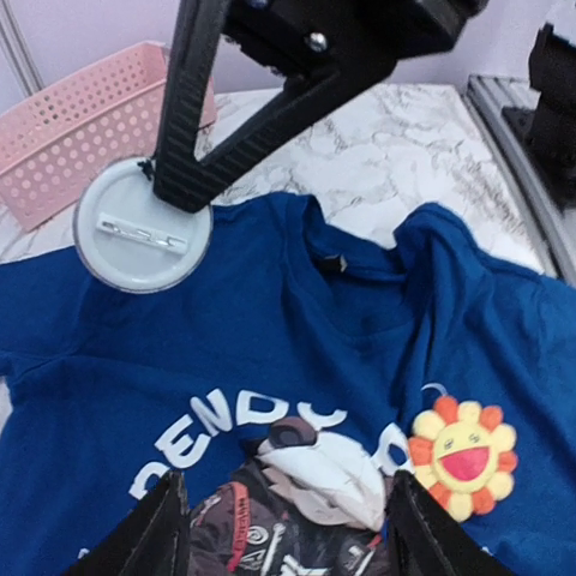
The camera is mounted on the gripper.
Query: Placing a thin print of this photo face down on a lightbox and looking down through the paper, which side would the white disc appear on: right or left?
Result: right
Query: To line up the gripper with the white disc, which way, right or left, should the white disc be moved in the camera's view?
Result: right
